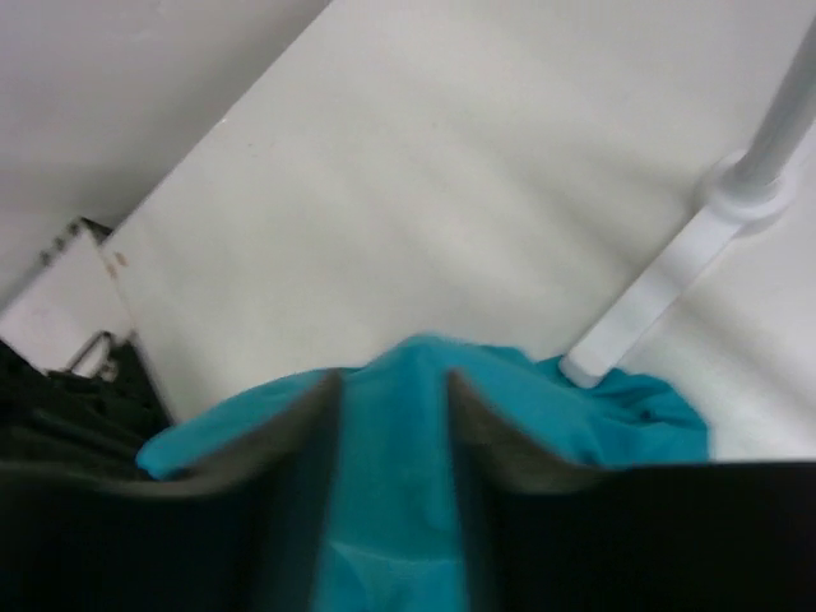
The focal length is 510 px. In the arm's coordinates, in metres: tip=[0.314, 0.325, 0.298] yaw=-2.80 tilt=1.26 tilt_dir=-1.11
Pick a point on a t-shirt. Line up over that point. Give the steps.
T-shirt: pixel (612, 421)
Going straight down, the gripper lands at: (534, 449)
Offset right in the image ~ 0.059 m
Offset up in the image ~ 0.013 m
Image right, in the arm's axes = (cos(yaw), sin(yaw)) = (cos(-2.80), sin(-2.80)) = (-0.942, -0.335)
Image up, in the arm's axes = (-sin(yaw), cos(yaw)) = (0.335, -0.942)
Move = offset right * image right + offset up * image up = 0.059 * (-0.942, -0.335) + 0.013 * (0.335, -0.942) = (-0.051, -0.032) m
Goal = tip + move = (0.314, 0.325) + (-0.051, -0.032) = (0.263, 0.293) m
Length of the move = sqrt((-0.051)**2 + (-0.032)**2) = 0.060 m
Lined up before the move (within 0.02 m)? 0.060 >= 0.02, so no
